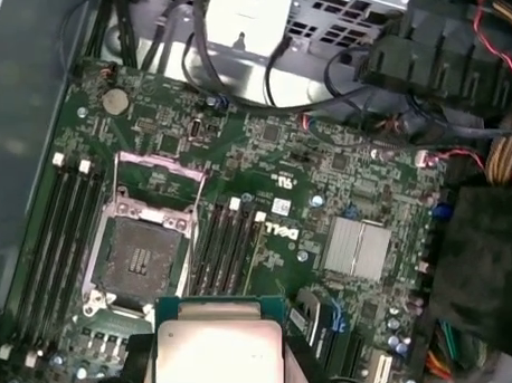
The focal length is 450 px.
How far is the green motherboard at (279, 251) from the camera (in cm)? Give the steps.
Actual size ≈ 30.4 cm
Endpoints: (30, 220), (415, 269)
Size in pixels = √((415 − 30)² + (269 − 220)²) = 388 px
Distance from the camera = focal length × actual size / size in pixels = 450 × 30.4 / 388 = 35.3 cm
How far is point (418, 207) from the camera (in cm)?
34.8
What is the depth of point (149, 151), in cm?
34.7
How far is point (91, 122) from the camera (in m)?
0.347
